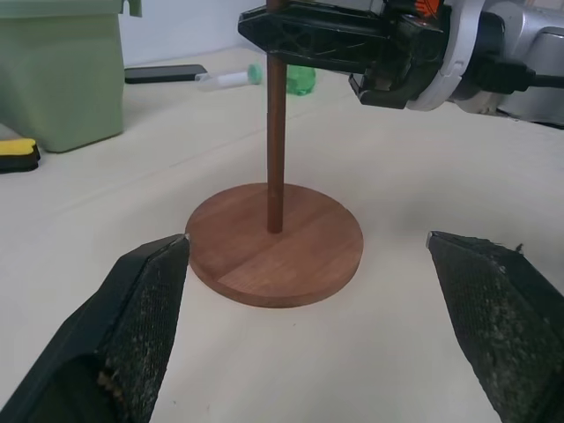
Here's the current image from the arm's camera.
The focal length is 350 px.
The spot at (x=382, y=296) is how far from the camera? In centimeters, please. Estimated at 24.0 cm.
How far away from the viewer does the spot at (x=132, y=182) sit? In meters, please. Somewhere near 0.345 m.
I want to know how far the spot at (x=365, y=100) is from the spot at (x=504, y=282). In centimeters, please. They're about 14.8 cm apart.
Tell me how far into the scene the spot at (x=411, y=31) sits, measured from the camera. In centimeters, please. Close to 16.7 cm.
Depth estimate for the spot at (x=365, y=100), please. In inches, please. It's 7.7 in away.
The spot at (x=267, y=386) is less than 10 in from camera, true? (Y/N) Y.
